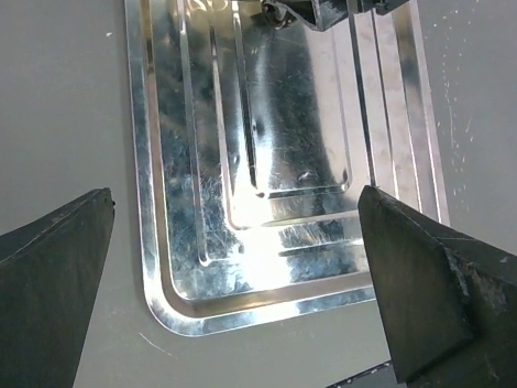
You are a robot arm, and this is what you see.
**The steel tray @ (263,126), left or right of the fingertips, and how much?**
2.2 centimeters to the right

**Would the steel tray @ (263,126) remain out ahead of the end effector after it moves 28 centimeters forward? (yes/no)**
no

